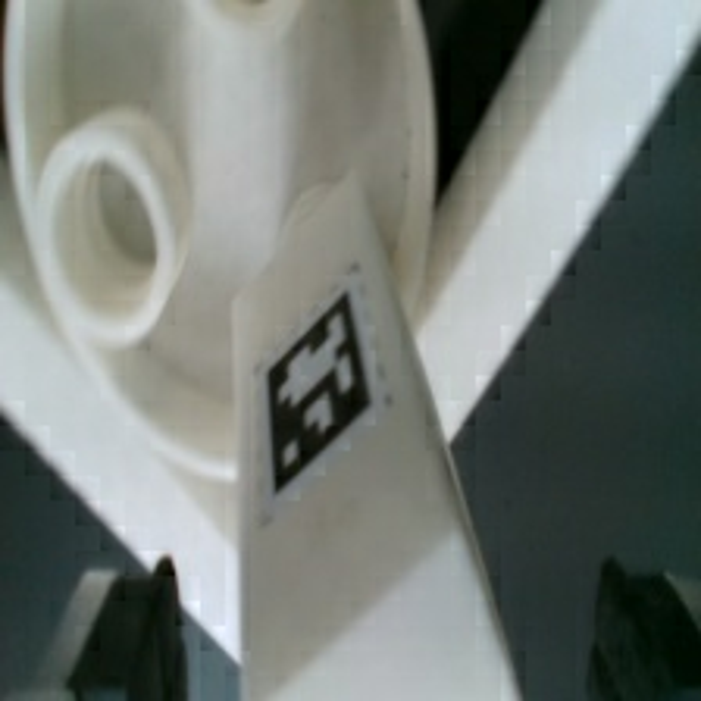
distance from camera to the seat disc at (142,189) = 5 in
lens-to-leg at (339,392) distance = 4 in
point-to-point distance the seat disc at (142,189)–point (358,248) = 2 in
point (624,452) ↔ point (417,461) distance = 5 in
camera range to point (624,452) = 7 in
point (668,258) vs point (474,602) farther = point (668,258)
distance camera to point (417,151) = 5 in
